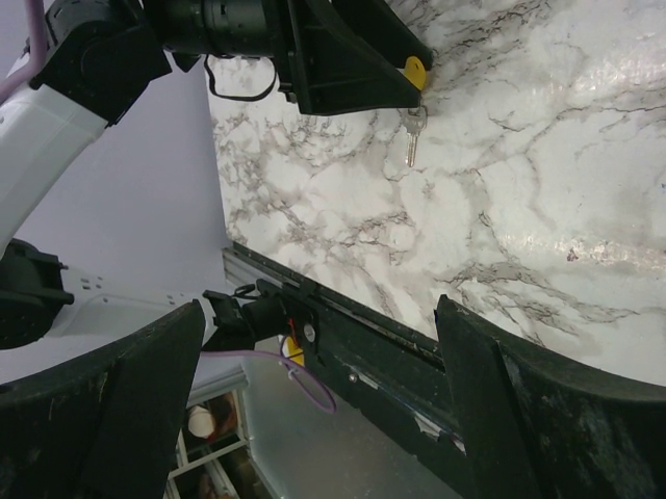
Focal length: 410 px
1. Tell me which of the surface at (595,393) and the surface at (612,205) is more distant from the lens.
The surface at (612,205)
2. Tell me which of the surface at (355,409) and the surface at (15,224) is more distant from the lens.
The surface at (355,409)
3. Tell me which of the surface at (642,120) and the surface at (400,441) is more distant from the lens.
The surface at (400,441)
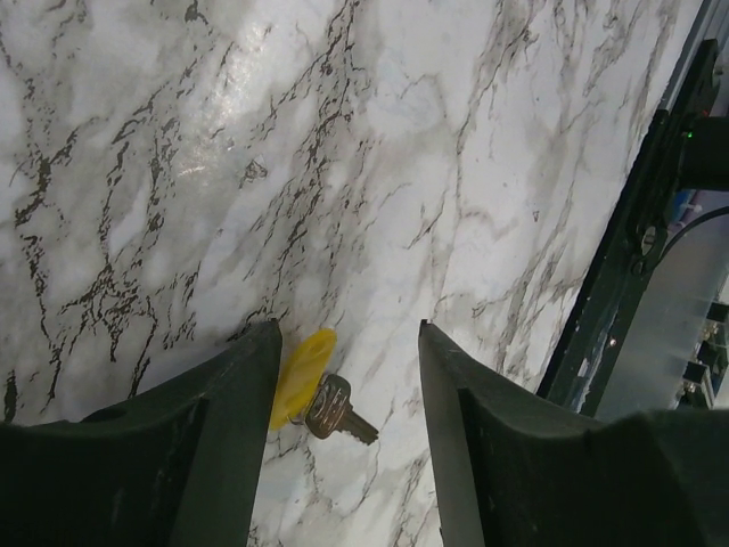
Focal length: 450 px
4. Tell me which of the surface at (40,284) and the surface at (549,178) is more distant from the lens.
The surface at (549,178)
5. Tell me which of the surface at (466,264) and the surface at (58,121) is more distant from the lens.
The surface at (466,264)
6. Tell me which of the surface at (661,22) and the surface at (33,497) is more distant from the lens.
The surface at (661,22)
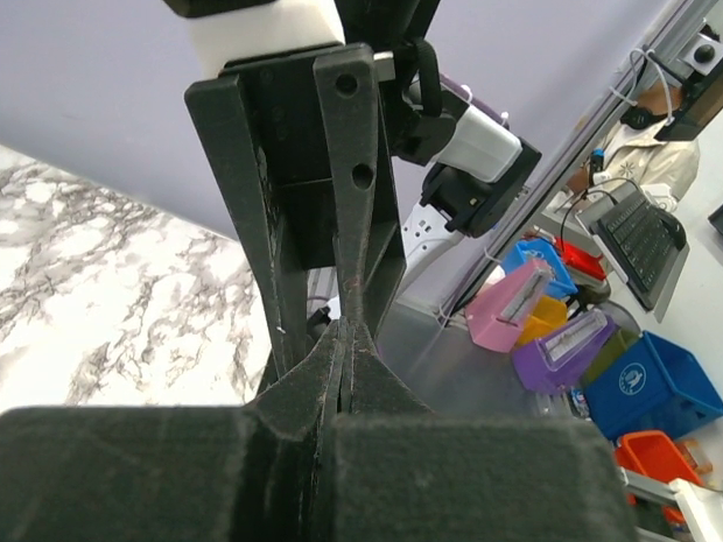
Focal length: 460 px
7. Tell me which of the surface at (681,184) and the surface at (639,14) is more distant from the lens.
The surface at (681,184)
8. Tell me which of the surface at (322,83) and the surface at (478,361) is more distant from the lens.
The surface at (478,361)
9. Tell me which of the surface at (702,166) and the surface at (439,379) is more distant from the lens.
The surface at (702,166)
